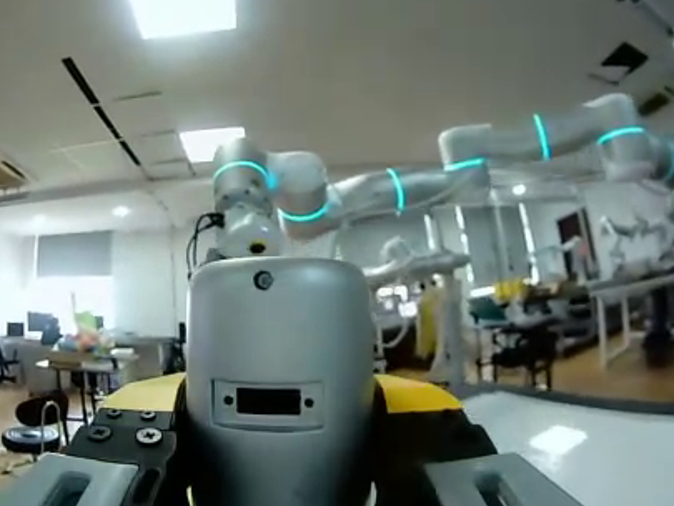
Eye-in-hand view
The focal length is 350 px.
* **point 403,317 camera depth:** 4743 mm.
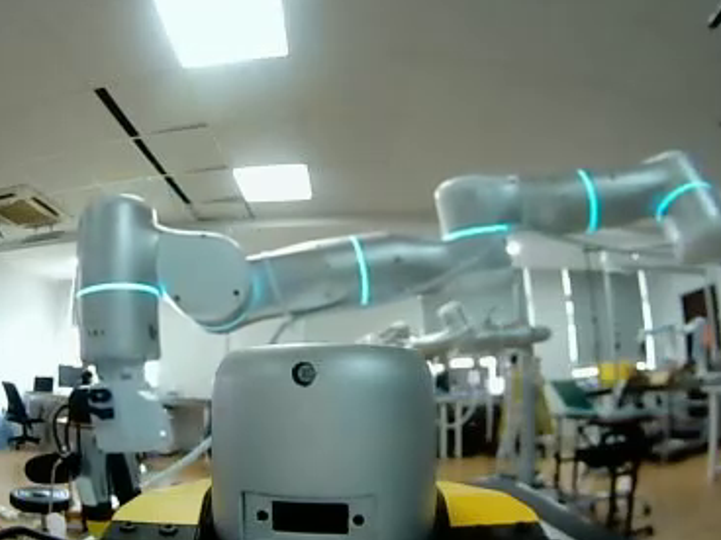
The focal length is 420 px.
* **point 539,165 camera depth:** 3211 mm.
